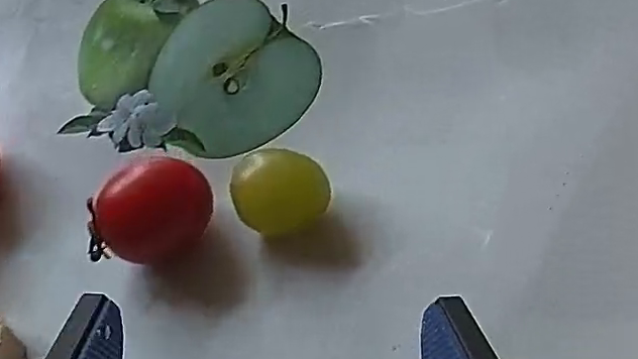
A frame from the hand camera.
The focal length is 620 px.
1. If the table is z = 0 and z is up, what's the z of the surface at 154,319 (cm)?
0.0
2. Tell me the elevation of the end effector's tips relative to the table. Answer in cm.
3.4
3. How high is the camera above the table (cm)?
16.2
